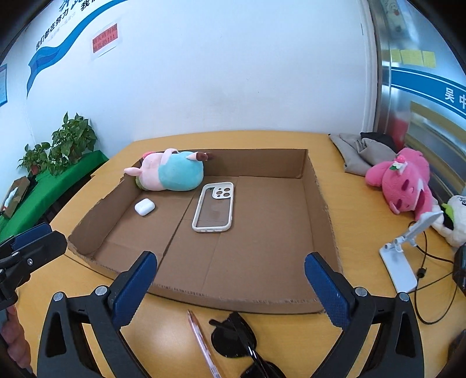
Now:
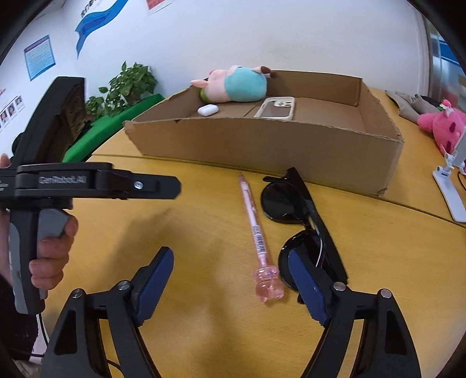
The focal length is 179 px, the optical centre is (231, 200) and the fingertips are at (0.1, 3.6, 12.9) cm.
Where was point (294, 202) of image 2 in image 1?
[241, 342]
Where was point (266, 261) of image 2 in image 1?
out of view
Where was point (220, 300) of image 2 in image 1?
out of view
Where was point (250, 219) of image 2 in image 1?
[207, 361]
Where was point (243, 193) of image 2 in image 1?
[197, 336]
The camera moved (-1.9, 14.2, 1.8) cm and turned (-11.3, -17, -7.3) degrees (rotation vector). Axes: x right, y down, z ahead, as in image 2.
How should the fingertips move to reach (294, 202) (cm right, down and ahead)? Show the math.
Match in image 1: (241, 342)
Lens distortion: too large to triangulate
Depth ~ 17.4 cm
Right of the camera ~ 6.5 cm
Down from the camera ~ 0.2 cm
Offset = (right, down, depth) - fingertips = (6.5, 0.2, 17.4) - (0.1, 3.6, 12.9) = (6.4, -3.4, 4.5) cm
If I closed now, would that point be between the fingertips? no
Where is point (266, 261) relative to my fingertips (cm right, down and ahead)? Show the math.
Match in image 1: out of view, so can't triangulate
Depth ~ 14.2 cm
Right of the camera ~ 3.0 cm
Down from the camera ~ 5.1 cm
Offset = (right, down, depth) - fingertips = (3.0, 5.1, 14.2) - (0.1, 3.6, 12.9) = (2.9, 1.5, 1.3) cm
If I closed now, would that point be between the fingertips? maybe
